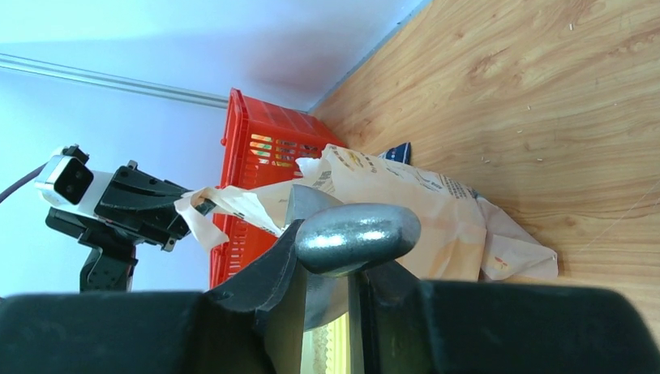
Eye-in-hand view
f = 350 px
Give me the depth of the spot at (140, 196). 38.6 cm.
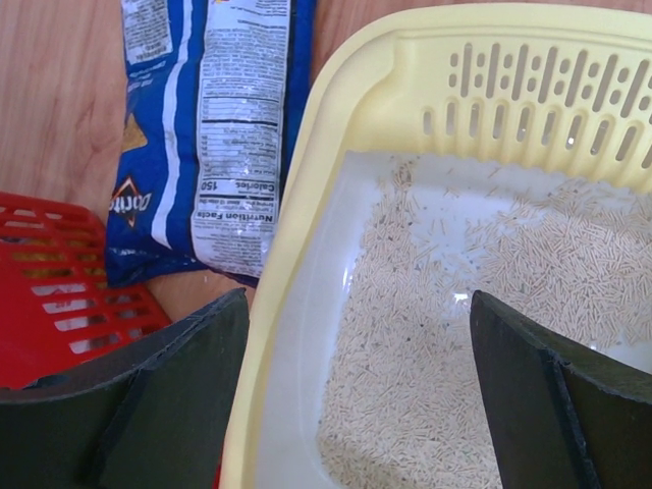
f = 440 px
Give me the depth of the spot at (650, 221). 26.4 cm.
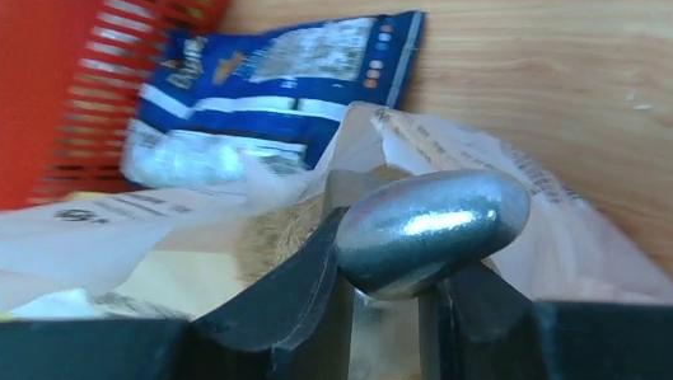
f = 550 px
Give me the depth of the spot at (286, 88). 37.9 cm.
